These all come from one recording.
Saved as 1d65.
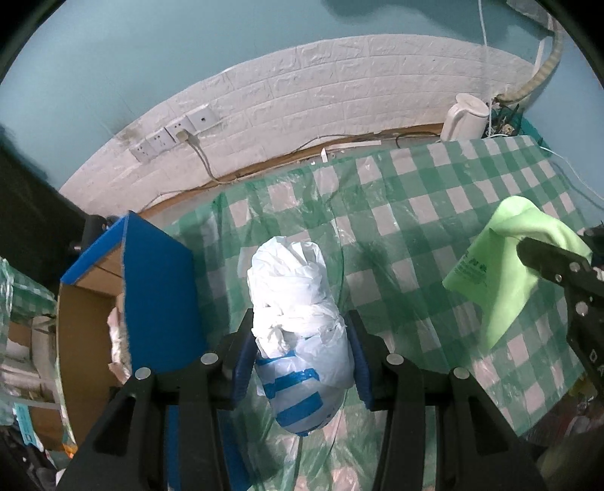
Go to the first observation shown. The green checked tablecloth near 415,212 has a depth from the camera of 25 centimetres.
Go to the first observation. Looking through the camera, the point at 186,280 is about 24 centimetres away.
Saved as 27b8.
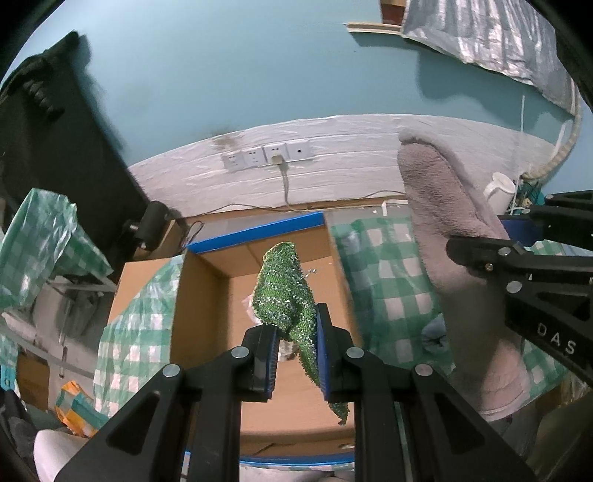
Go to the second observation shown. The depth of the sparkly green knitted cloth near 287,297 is 10 centimetres.
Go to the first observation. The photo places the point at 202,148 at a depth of 67 centimetres.
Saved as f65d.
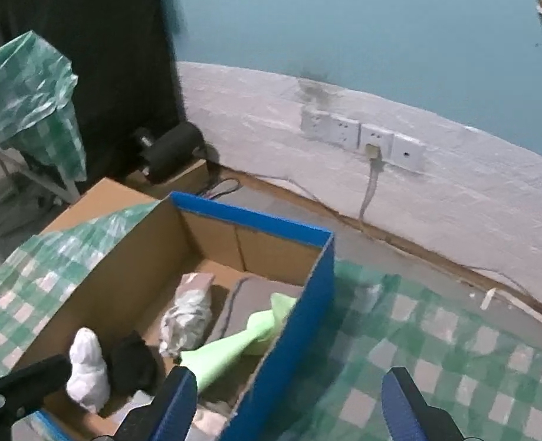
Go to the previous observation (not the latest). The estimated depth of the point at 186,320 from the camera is 28 centimetres.
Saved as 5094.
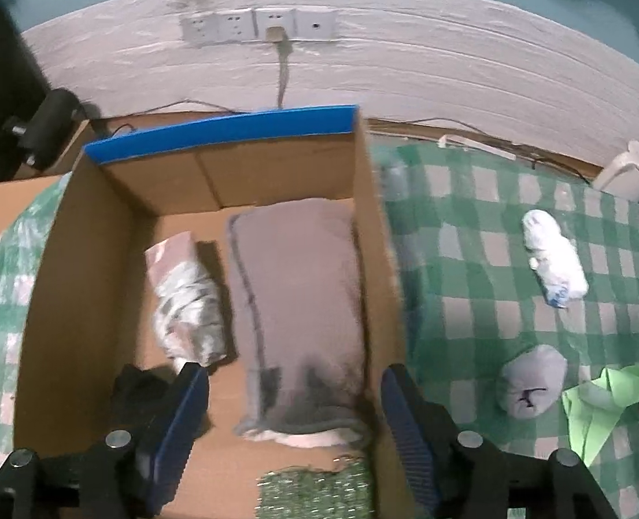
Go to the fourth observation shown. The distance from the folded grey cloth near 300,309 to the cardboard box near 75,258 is 18 centimetres.
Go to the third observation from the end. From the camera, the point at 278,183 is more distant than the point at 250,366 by 81 centimetres.
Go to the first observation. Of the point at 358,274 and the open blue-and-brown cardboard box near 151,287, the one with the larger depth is the point at 358,274.
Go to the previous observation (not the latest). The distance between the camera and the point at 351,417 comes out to 31 centimetres.
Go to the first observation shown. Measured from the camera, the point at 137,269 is 17 centimetres away.
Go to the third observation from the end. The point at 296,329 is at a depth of 10 centimetres.
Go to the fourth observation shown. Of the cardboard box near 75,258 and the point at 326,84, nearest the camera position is the cardboard box near 75,258.
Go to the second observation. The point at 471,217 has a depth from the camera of 9 centimetres.
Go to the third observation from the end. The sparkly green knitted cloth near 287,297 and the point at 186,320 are 25 centimetres apart.
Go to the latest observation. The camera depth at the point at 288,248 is 27 centimetres.
